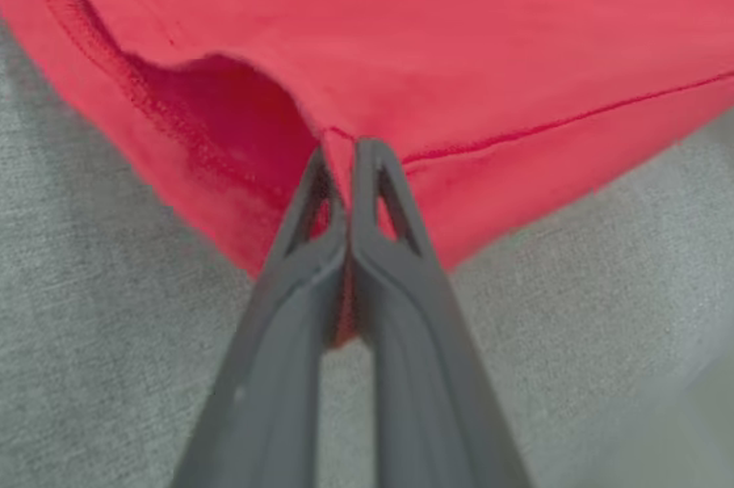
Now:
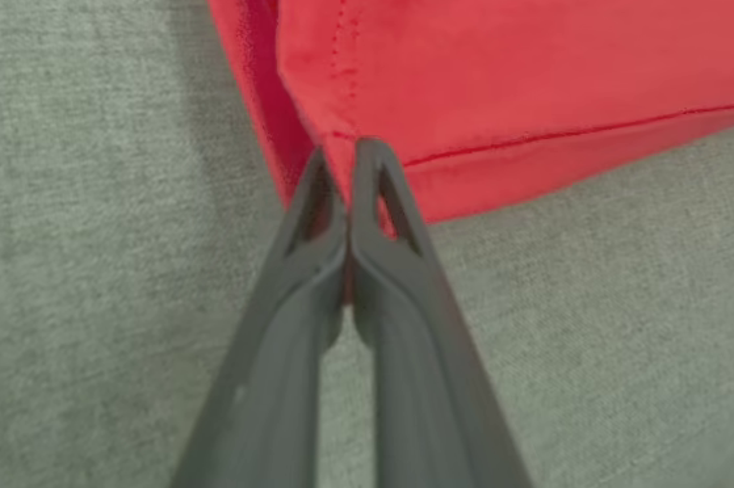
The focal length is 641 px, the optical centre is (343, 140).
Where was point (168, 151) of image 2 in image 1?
out of view
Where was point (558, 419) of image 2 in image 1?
[363, 465]
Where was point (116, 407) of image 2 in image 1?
out of view
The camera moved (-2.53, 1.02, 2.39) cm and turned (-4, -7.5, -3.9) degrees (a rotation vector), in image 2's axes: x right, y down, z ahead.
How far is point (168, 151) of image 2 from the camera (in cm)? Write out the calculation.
In image 1: out of view, so can't triangulate
Depth by eye ~ 11.6 cm
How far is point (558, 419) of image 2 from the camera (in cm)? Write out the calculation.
In image 1: (363, 465)
Lens distortion: small
Without the rotation = (363, 465) rotated by (4, 7.5, 3.9) degrees = (425, 417)
Disparity in x = 425 - 558 = -133 px
Pixels from centre = 425 - 343 = 82 px
Depth = (focal length * move right - pixels from centre * move ahead) / disparity = (641 * (-2.53) - 82 * 2.39) / (-133) = (-1621.73 - 195.98) / (-133) = -1817.71 / (-133) = 13.7 cm
